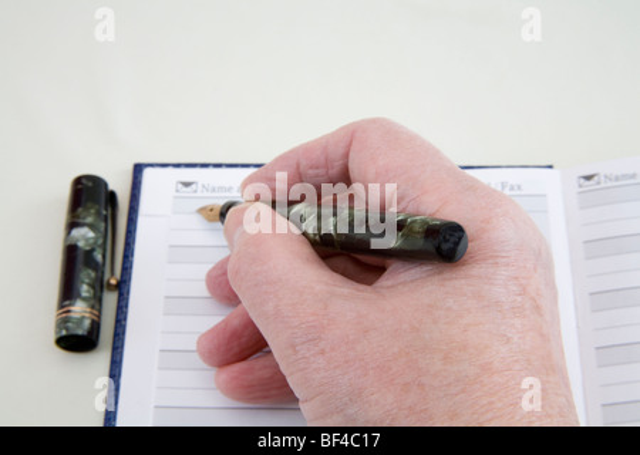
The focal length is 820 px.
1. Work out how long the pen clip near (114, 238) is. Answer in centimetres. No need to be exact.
I'd guess 4 centimetres.
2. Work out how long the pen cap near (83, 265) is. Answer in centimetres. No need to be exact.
I'd guess 6 centimetres.
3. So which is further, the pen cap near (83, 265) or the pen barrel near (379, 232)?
It's the pen cap.
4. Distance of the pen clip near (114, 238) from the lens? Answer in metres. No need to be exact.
I'd say 0.31 metres.
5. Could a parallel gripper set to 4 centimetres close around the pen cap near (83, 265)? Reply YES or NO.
YES
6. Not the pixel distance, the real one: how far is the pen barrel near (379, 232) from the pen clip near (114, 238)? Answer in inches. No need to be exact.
It comes to 5 inches.
